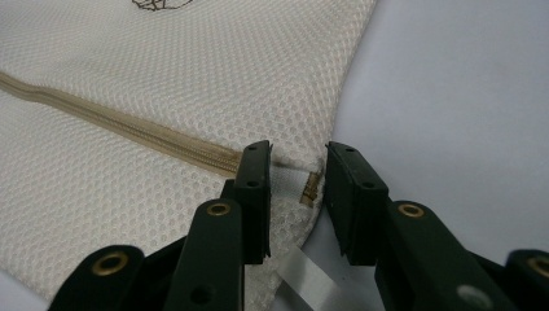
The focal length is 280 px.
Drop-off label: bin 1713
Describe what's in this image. A black two-jaw gripper is positioned at the edge of a white mesh fabric item with a tan zipper, lying on a pale, plain surface.
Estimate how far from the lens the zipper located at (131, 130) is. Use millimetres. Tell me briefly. Maybe 136 millimeters.
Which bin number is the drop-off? The drop-off is bin 1713.
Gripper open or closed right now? It's open, with a gap between the jaws.
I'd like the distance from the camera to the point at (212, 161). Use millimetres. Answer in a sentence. I'd estimate 111 millimeters.
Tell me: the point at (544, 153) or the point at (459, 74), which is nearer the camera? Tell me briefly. Should be the point at (544, 153).
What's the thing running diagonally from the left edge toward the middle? It's a tan zipper.
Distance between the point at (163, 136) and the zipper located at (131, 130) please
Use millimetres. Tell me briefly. Best guess: 22 millimeters.
